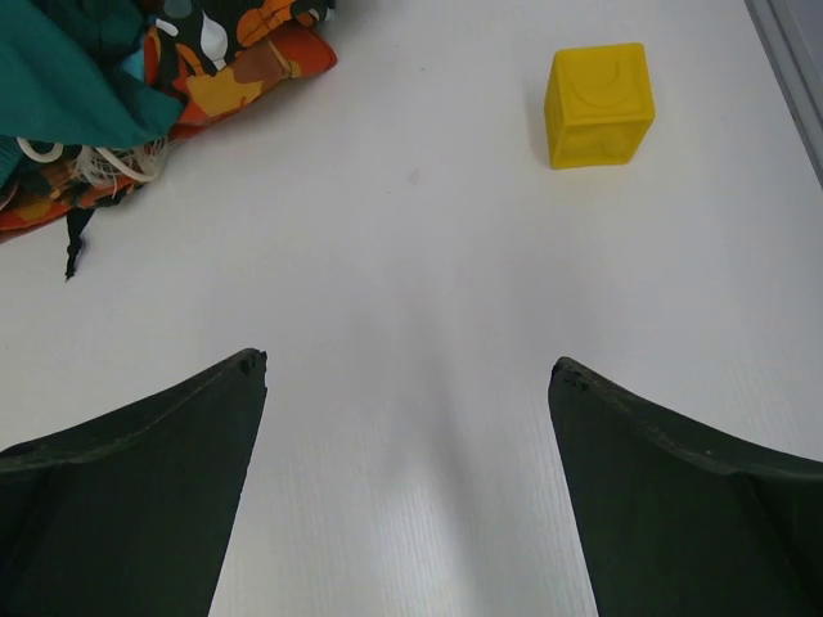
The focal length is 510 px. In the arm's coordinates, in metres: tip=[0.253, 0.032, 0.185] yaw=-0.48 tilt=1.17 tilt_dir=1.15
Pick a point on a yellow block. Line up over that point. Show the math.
Yellow block: pixel (598, 95)
Going straight down, the gripper lands at: (447, 415)
Offset right in the image ≈ 0.097 m
Offset up in the image ≈ 0.184 m
Image right, in the arm's axes = (cos(yaw), sin(yaw)) = (cos(-0.48), sin(-0.48)) = (0.887, -0.462)
Image up, in the arm's axes = (-sin(yaw), cos(yaw)) = (0.462, 0.887)
Move = offset right * image right + offset up * image up = 0.097 * (0.887, -0.462) + 0.184 * (0.462, 0.887) = (0.171, 0.118) m
Target = tip + move = (0.253, 0.032) + (0.171, 0.118) = (0.424, 0.150) m
Distance to move = sqrt(0.171^2 + 0.118^2) = 0.208 m
Lined up to begin with (within 0.02 m)? 0.208 >= 0.02, so no
